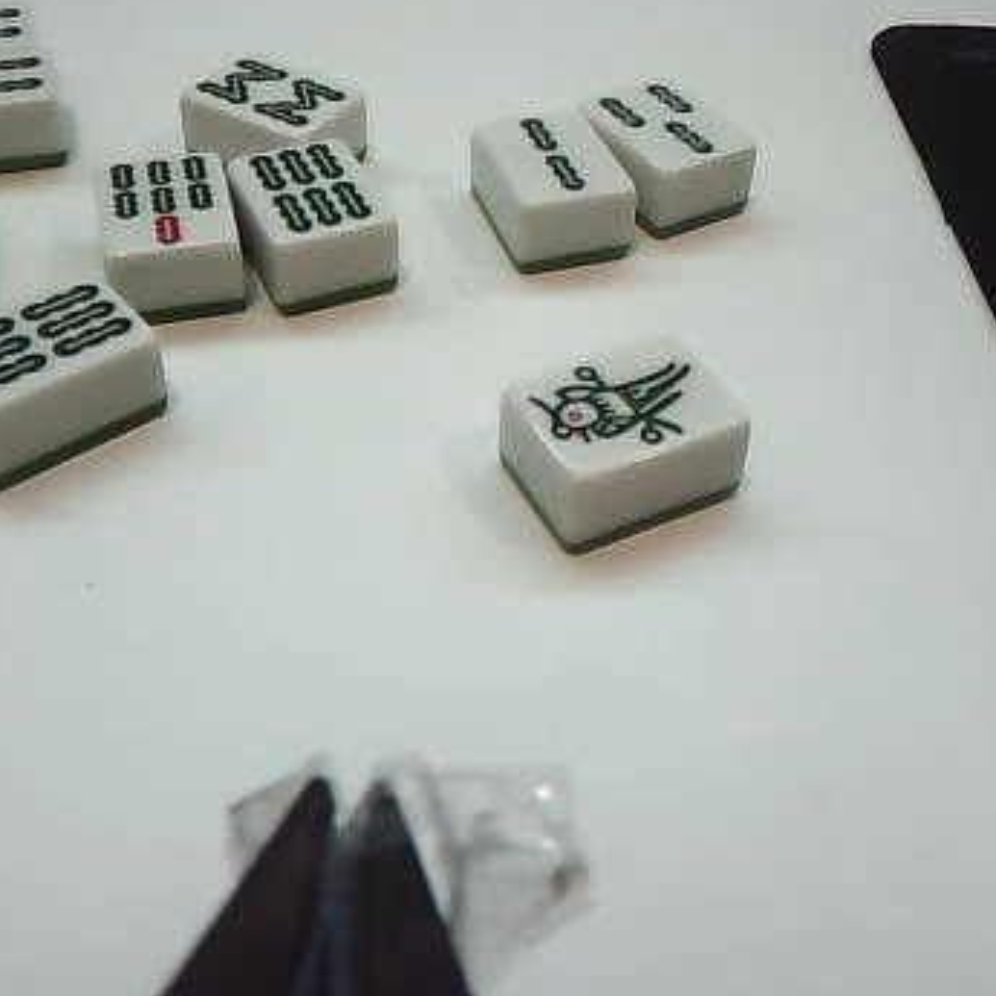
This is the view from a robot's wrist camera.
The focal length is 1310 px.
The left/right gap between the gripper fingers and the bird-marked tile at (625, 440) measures 38 millimetres right.
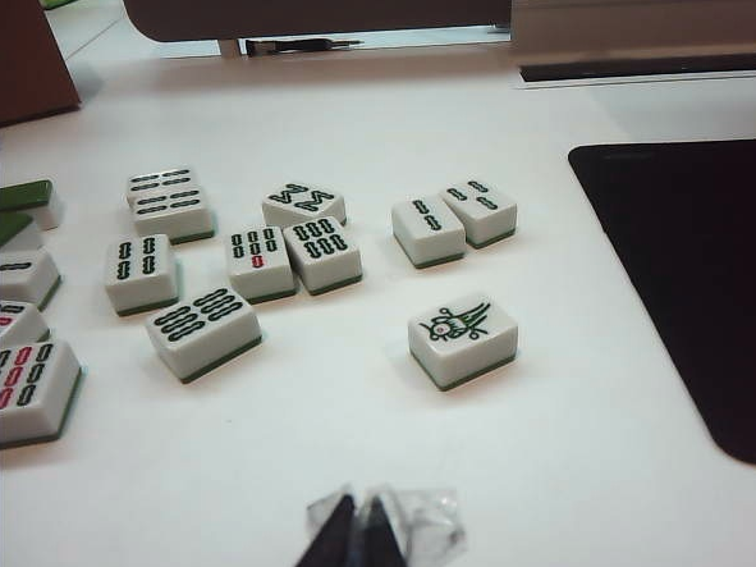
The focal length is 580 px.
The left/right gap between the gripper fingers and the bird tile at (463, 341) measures 29 millimetres right.
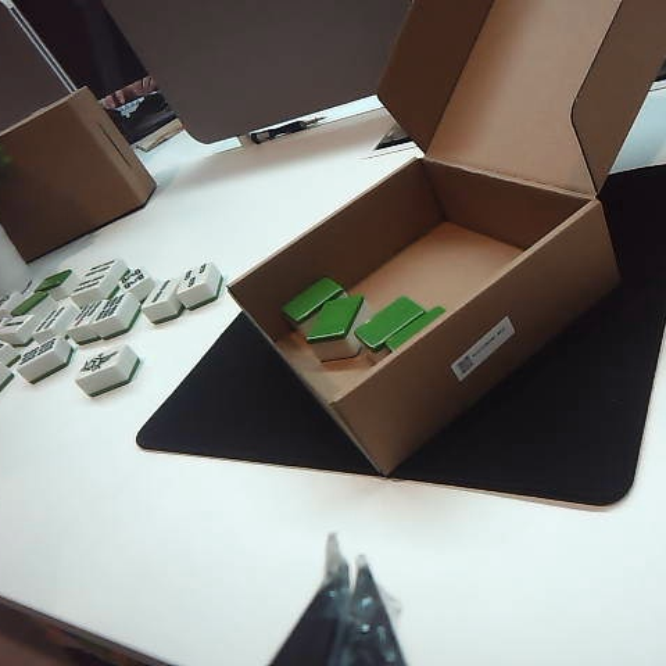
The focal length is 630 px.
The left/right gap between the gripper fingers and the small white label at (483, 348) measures 45 millimetres right.
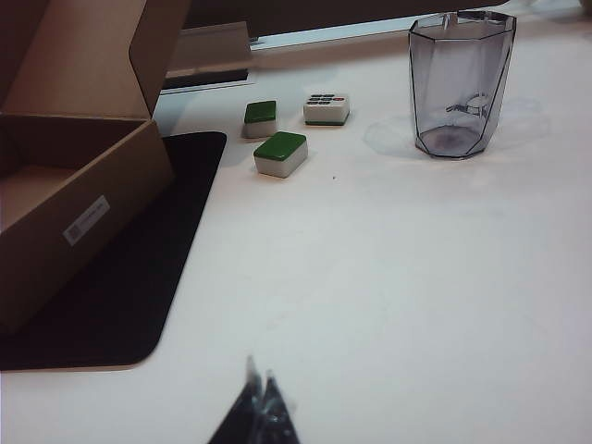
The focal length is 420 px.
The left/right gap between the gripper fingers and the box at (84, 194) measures 146 millimetres left.
